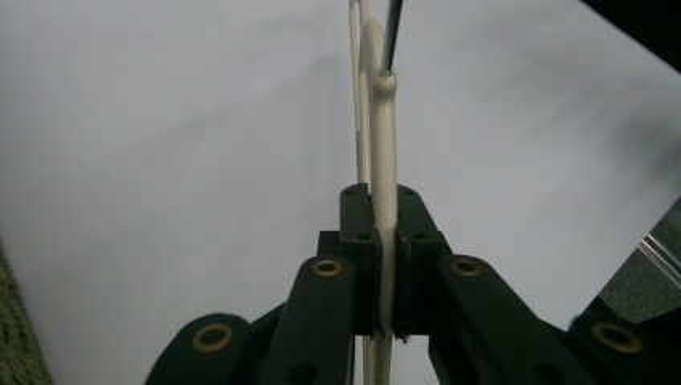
Question: Is the point at (524,132) or the point at (325,313) the nearer one?
Answer: The point at (325,313).

Question: The point at (524,132) and the point at (66,243): distance?
Answer: ~349 millimetres.

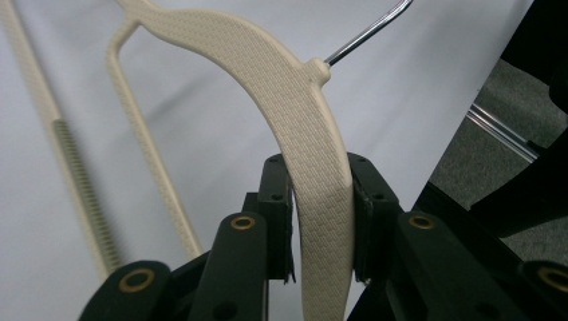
Question: Is the point at (232,149) or the point at (393,224) the nearer one?
Answer: The point at (393,224).

Question: The point at (232,149) and the point at (95,54): distance?
Answer: ~99 millimetres.

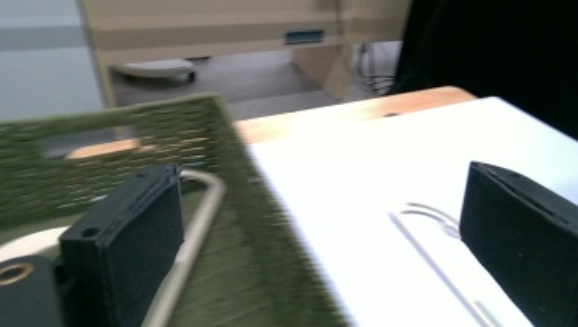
Question: Is the basket wall at pixel (267,232) or the point at (3,216) the nearer one?
Answer: The basket wall at pixel (267,232).

Question: The point at (281,319) and the point at (175,111): distance?
Answer: ~228 millimetres.

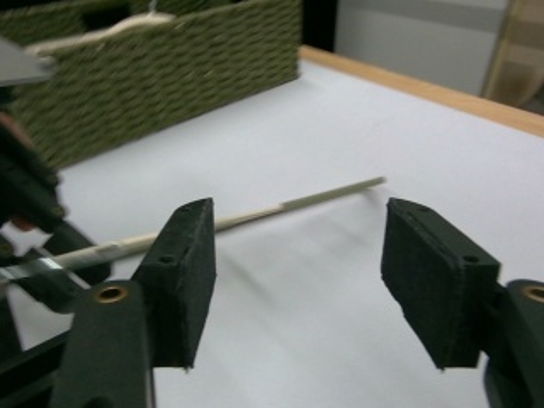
Question: Is the point at (306,286) or the point at (286,113) the nearer one?
Answer: The point at (306,286).

Question: The point at (504,107) and the point at (286,113): distance?
Answer: ~285 millimetres.

